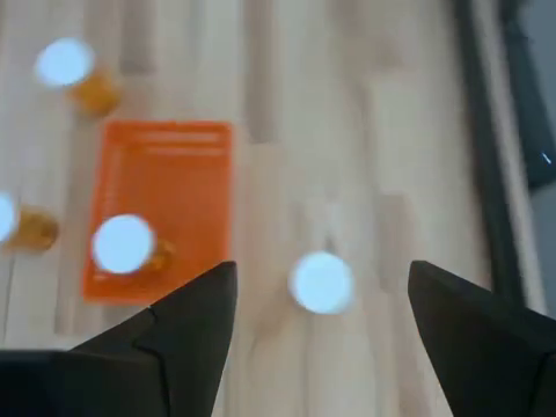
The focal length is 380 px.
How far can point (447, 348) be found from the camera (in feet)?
0.274

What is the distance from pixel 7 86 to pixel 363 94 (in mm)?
373

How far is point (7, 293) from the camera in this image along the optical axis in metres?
0.353

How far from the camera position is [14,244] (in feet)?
1.060

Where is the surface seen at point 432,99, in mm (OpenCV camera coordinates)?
(158, -112, 380)

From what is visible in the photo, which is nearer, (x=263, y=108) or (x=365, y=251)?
(x=365, y=251)

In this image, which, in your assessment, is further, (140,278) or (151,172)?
(151,172)

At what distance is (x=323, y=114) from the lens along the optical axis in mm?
381

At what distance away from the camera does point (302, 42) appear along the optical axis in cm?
40.0

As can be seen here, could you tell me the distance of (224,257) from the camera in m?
0.346

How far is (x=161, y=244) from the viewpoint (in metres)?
0.341

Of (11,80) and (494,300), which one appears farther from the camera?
(11,80)

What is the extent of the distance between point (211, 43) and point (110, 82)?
112mm

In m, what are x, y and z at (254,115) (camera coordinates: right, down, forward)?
(-0.024, -0.095, 0.384)

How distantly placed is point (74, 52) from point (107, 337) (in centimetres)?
34.4

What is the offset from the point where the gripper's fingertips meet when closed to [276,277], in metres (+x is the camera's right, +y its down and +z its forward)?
(-0.014, 0.044, 0.239)

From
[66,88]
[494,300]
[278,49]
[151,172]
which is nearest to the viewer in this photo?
[494,300]

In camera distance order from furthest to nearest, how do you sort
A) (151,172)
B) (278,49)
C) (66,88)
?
(278,49) > (151,172) > (66,88)

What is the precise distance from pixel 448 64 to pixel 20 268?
471 mm

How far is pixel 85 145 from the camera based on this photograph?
0.383 metres

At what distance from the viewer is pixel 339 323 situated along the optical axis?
337 mm

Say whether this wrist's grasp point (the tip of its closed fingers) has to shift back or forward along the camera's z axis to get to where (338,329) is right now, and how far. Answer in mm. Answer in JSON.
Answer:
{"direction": "forward", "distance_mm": 227}

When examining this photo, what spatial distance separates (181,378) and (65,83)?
335 mm

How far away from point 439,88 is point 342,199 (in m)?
0.157

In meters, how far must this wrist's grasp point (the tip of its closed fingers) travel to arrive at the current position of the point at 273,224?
0.250

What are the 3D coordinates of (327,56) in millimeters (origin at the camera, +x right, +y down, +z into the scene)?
(52, -160, 395)

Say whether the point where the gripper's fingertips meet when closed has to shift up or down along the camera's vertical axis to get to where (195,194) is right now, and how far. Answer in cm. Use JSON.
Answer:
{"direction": "up", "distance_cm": 3.3}
